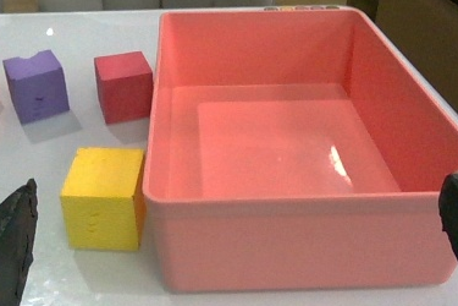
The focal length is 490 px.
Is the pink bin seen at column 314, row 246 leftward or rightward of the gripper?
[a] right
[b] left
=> [a]
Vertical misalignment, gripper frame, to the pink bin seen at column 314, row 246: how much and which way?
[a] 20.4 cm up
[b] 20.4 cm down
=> [b]
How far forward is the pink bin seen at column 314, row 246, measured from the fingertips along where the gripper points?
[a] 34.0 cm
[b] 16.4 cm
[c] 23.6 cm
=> [b]
